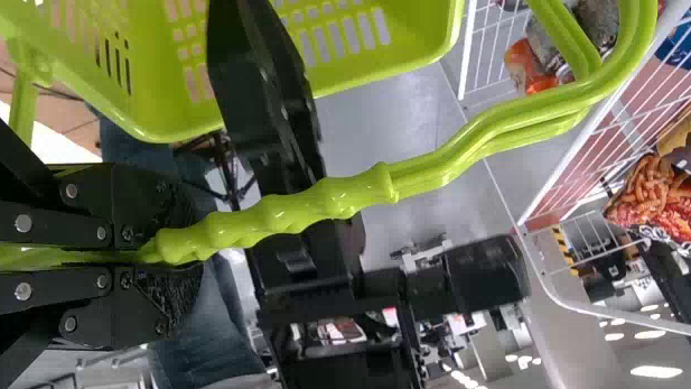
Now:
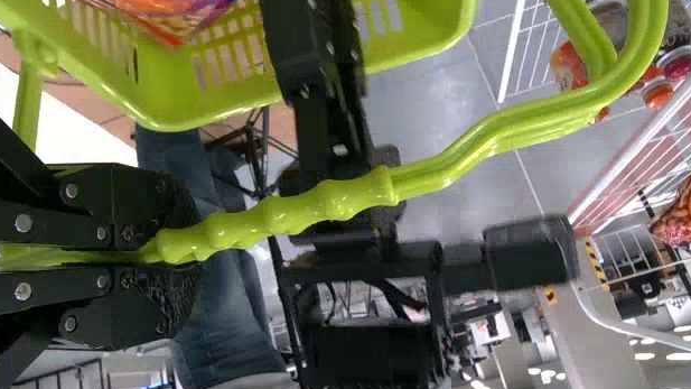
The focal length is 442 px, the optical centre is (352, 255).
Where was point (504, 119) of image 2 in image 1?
moved
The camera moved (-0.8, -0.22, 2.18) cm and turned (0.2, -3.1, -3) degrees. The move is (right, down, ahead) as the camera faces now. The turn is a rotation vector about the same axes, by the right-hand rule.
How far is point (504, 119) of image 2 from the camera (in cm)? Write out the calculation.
Same point in image 1: it moved, so can't triangulate
Estimated depth ≈ 17.9 cm
